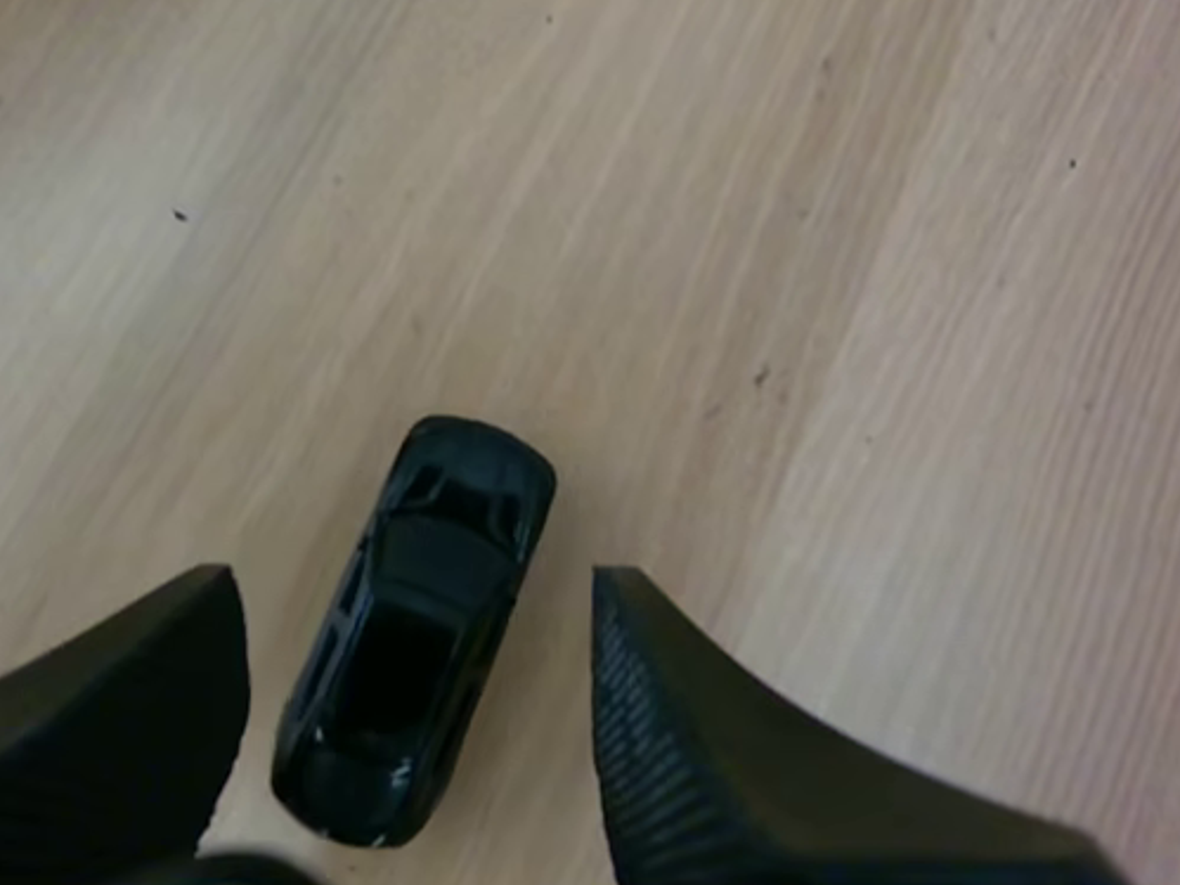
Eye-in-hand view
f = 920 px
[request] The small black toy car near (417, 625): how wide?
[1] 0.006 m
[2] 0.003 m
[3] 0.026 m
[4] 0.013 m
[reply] 3
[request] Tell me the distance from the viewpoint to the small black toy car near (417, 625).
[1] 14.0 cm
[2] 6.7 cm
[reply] 1
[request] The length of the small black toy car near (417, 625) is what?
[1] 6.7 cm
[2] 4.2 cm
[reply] 1
